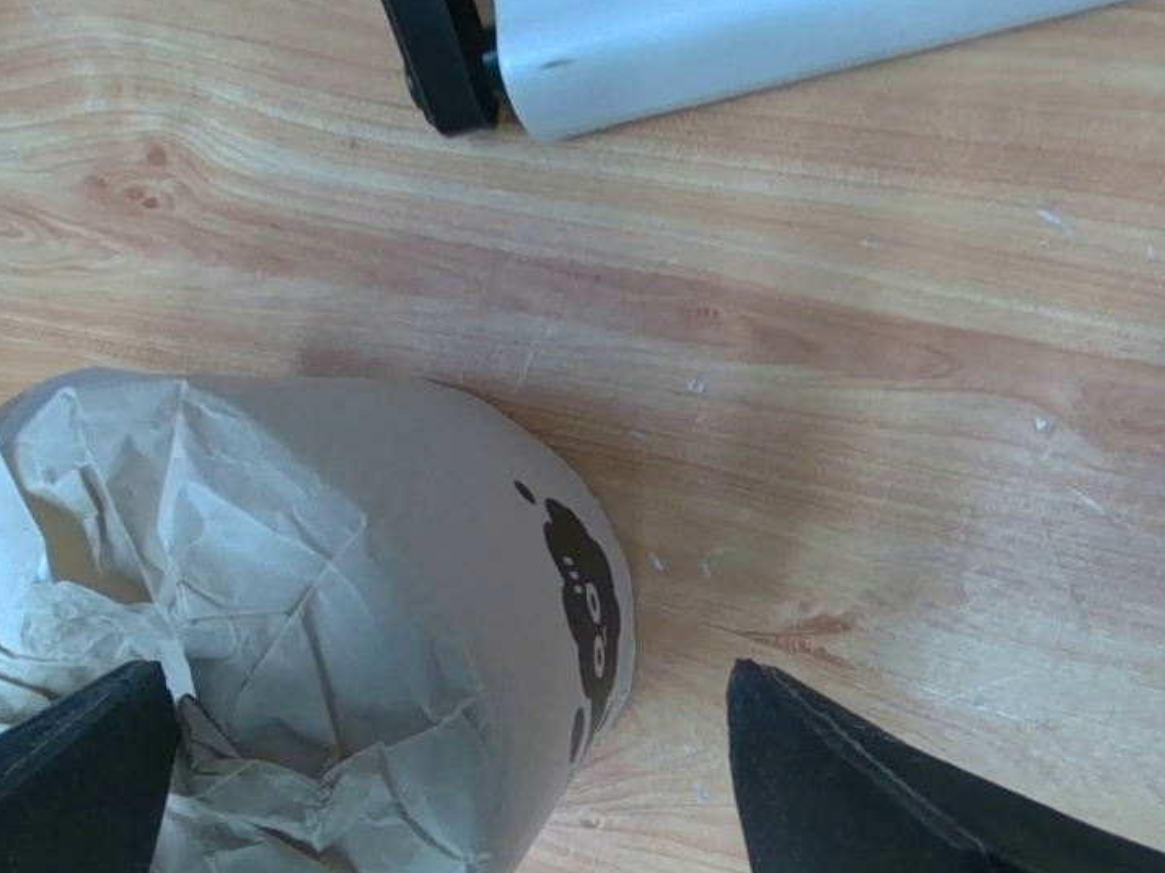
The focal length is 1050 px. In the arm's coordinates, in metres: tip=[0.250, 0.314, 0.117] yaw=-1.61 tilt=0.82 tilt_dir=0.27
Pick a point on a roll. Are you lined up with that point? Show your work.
Roll: at (276, 626)
Where the gripper would land if lowered straight down: (444, 691)
Error right in the picture: about -0.017 m
Error up in the picture: about 0.011 m
Picture right, in the arm's axes = (cos(yaw), sin(yaw)) = (cos(-1.61), sin(-1.61)) = (-0.039, -0.999)
Picture up, in the arm's axes = (-sin(yaw), cos(yaw)) = (0.999, -0.039)
Move = error right * picture right + error up * picture up = -0.017 * (-0.039, -0.999) + 0.011 * (0.999, -0.039) = (0.012, 0.017) m
Target = tip + move = (0.250, 0.314) + (0.012, 0.017) = (0.262, 0.331) m
Length of the move = sqrt(0.012^2 + 0.017^2) = 0.021 m
Lined up (within 0.02 m)? 0.021 >= 0.02, so no
